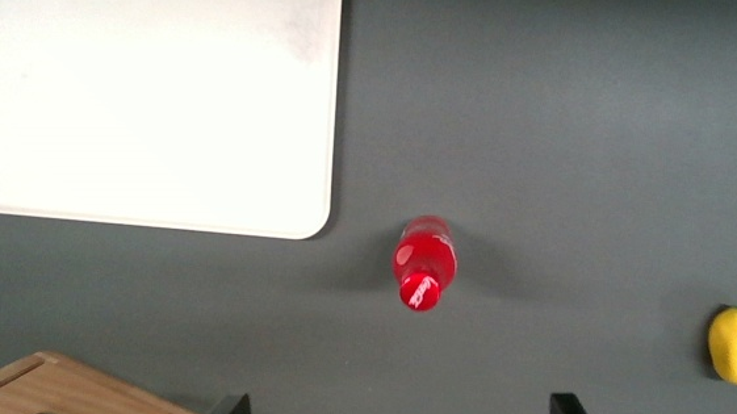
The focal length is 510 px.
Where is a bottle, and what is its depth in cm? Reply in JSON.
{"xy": [424, 264], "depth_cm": 35.3}
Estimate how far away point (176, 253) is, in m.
0.52
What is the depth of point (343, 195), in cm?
50.6
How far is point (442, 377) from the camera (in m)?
0.54
